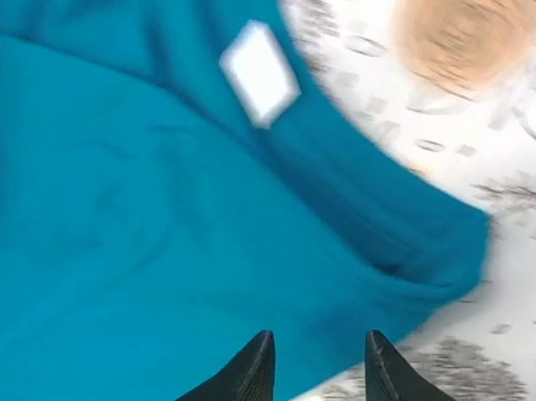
* **the teal cloth at (87,223) distance (gripper tips) (cm):** 11.6
